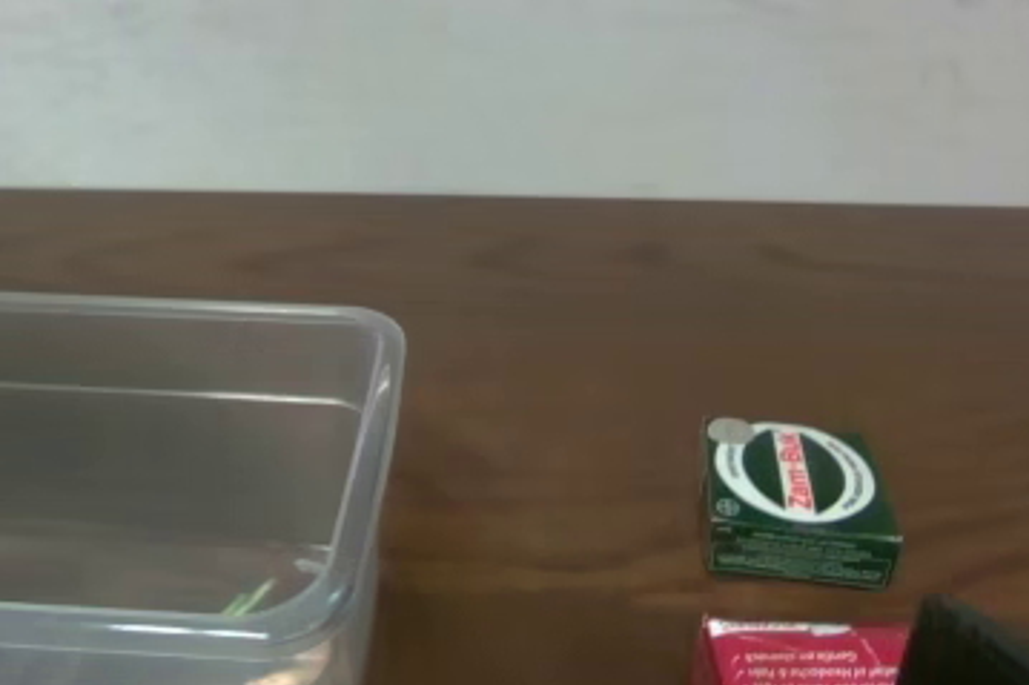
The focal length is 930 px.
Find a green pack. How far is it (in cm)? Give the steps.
Location: (795, 497)
Endpoints: (706, 493), (894, 513)
Size in pixels = √((894 − 706)² + (513 − 493)²) = 189 px
Real size ≈ 6.3 cm
Depth = focal length × real size ÷ size in pixels = 930 × 6.3 ÷ 189 = 31.0 cm
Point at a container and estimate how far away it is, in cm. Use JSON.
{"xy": [107, 457], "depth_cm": 32.4}
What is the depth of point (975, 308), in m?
0.486
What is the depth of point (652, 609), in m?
0.315
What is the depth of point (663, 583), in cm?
32.5
